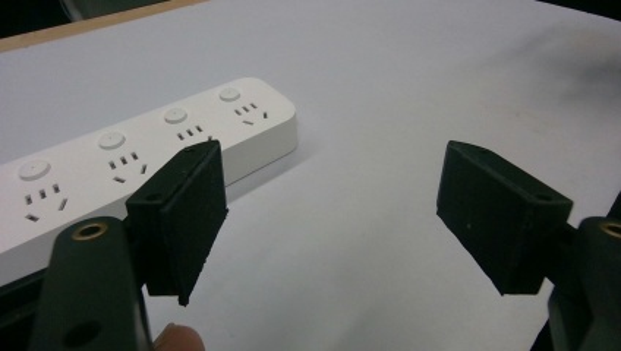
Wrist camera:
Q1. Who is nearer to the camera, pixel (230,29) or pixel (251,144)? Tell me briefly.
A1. Pixel (230,29) and pixel (251,144) differ in depth, and the closer of them is pixel (251,144).

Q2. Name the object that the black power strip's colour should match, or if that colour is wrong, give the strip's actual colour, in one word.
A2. White

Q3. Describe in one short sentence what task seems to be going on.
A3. An open gripper seems to be approaching an item to grasp or move it.

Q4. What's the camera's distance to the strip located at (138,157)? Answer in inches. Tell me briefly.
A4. The strip located at (138,157) lies at roughly 7.5 inches from the camera.

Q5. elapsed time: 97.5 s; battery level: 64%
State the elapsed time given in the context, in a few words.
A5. 97.5 seconds

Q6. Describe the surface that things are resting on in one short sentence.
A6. Things are resting on a plain, pale grey or whitish flat surface.

